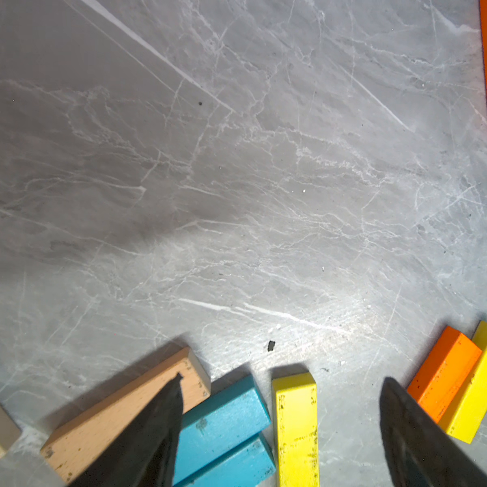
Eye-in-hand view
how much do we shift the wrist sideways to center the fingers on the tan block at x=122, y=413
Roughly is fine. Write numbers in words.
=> Ninety-three millimetres to the left
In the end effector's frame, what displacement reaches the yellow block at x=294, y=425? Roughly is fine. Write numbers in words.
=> Seven millimetres to the right, one hundred millimetres down, forty-nine millimetres forward
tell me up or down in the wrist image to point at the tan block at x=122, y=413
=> Down
